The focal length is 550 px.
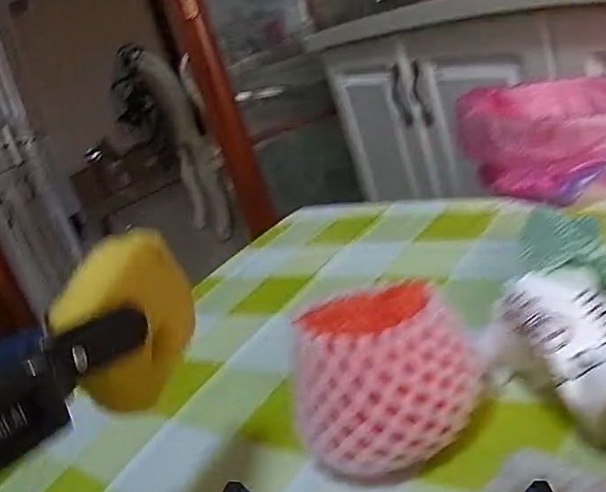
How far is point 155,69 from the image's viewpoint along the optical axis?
250.2 centimetres

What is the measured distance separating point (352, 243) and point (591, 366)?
308 millimetres

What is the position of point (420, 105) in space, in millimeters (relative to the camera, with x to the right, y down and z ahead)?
(220, -281, 1043)

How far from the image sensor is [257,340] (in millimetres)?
377

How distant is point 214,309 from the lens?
17.87 inches

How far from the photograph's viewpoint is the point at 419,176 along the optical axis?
3.838 feet

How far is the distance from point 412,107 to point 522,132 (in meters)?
0.658

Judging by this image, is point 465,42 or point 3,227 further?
point 3,227

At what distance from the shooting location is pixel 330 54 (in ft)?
4.247

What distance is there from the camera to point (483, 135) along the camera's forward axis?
18.72 inches

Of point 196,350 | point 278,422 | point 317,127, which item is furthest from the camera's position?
point 317,127

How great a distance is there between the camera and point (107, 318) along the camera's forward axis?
0.185 metres

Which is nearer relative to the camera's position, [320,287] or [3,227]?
[320,287]

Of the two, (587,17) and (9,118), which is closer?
(587,17)

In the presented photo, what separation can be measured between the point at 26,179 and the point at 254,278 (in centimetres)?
242.9

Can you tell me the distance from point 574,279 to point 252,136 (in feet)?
4.453

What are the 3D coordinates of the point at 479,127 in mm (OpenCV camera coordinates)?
(156, -113, 477)

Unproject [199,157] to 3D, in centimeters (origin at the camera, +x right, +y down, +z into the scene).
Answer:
(-52.2, -45.3, 271.4)

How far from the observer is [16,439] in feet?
0.367

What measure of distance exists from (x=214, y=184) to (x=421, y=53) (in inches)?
74.46

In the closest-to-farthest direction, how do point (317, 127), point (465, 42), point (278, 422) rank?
1. point (278, 422)
2. point (465, 42)
3. point (317, 127)

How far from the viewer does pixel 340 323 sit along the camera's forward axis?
0.734ft

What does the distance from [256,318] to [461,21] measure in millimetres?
646
